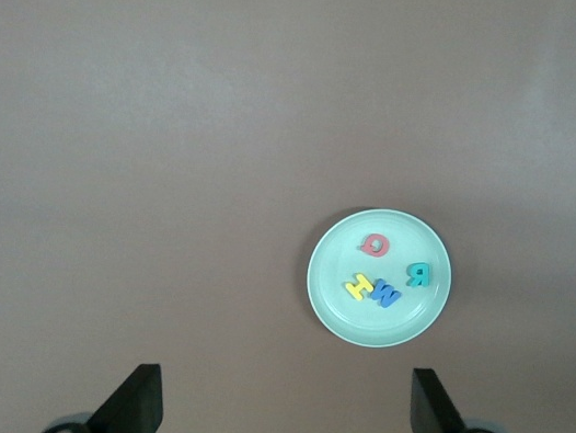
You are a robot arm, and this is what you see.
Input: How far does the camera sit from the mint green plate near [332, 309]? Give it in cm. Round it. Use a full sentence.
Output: In camera coordinates, the mint green plate near [332, 309] has a depth of 61cm.
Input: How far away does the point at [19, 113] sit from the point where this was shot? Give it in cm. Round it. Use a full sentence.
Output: The point at [19, 113] lies at roughly 59cm from the camera.
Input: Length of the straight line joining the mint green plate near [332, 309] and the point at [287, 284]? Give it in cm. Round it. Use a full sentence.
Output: The estimated distance from the point at [287, 284] to the mint green plate near [332, 309] is 7cm.
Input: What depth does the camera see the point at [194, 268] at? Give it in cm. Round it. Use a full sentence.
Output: The point at [194, 268] sits 62cm from the camera.
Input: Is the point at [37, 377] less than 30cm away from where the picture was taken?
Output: no
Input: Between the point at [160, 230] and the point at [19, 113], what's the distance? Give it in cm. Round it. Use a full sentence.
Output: The point at [160, 230] and the point at [19, 113] are 24cm apart.
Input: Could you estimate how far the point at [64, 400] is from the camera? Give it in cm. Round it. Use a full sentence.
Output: The distance between the lens and the point at [64, 400] is 66cm.
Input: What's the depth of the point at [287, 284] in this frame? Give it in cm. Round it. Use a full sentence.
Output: The distance from the camera to the point at [287, 284] is 61cm.
